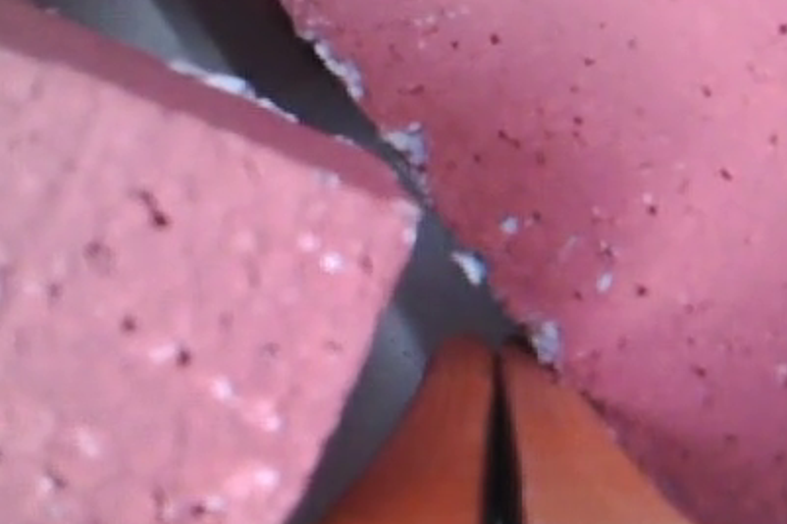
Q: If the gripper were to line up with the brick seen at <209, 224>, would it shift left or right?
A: Left.
